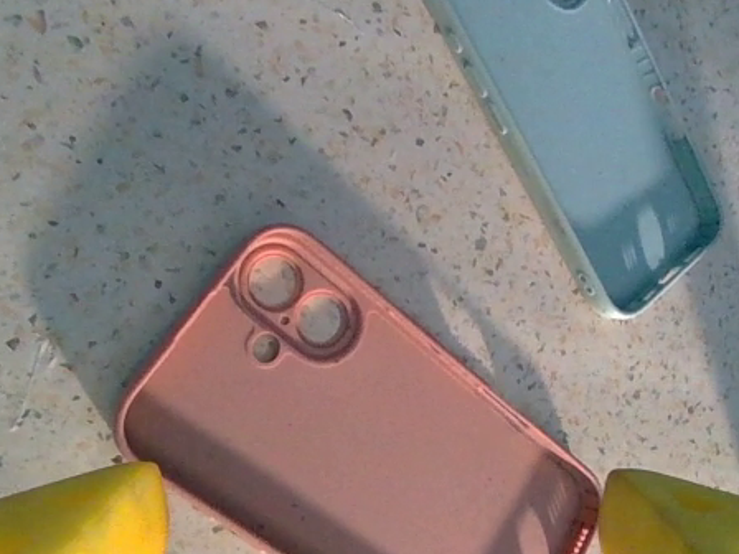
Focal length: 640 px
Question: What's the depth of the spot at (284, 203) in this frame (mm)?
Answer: It's 186 millimeters away.

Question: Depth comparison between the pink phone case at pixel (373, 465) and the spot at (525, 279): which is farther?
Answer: The spot at (525, 279) is more distant.

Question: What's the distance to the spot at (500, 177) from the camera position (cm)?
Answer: It's roughly 21.9 centimeters from the lens.

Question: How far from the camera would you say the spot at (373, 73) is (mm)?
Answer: It's roughly 202 millimeters from the lens.

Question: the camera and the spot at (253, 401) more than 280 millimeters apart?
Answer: No

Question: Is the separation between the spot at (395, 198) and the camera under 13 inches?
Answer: Yes

